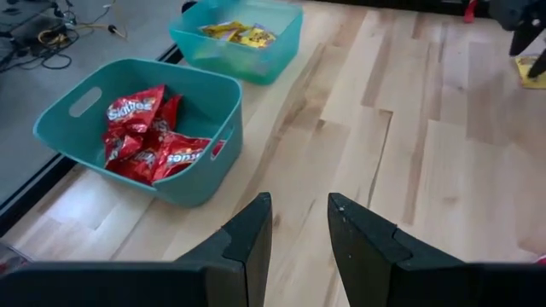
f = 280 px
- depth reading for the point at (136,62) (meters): 0.349
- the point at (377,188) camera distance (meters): 0.298
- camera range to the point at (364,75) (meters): 0.412
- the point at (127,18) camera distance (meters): 2.540
